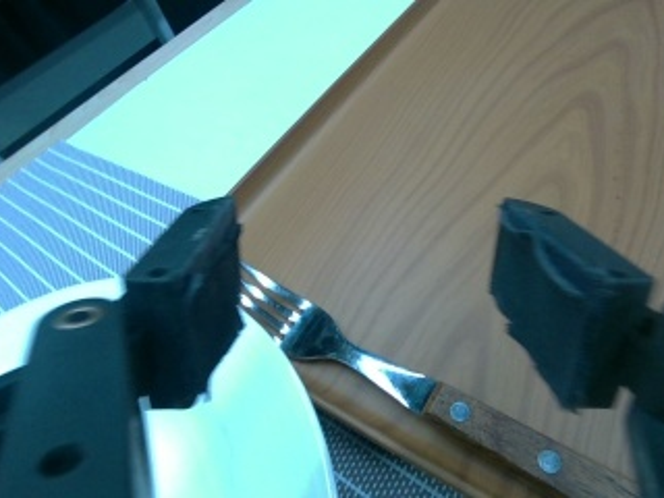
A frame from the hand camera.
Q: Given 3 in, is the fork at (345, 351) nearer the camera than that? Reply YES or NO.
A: NO
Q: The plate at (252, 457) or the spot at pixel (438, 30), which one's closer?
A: plate at (252, 457)
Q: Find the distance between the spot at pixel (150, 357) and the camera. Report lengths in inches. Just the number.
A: 3.0
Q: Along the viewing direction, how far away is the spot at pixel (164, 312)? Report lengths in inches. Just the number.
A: 2.9
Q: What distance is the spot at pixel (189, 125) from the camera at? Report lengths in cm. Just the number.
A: 33.2
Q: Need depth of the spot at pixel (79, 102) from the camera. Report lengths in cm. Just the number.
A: 159.3
